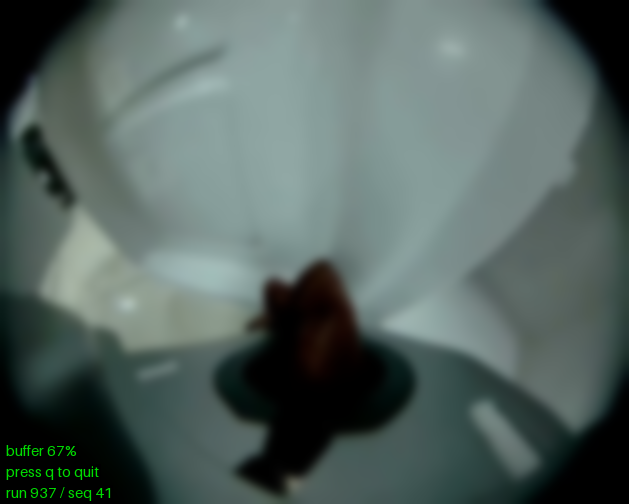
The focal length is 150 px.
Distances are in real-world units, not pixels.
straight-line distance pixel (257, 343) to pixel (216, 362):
0.023 m
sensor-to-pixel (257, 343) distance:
0.067 m
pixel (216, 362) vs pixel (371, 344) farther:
pixel (371, 344)
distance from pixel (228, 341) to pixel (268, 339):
0.022 m
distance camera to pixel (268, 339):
0.073 m
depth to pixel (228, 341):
0.065 m
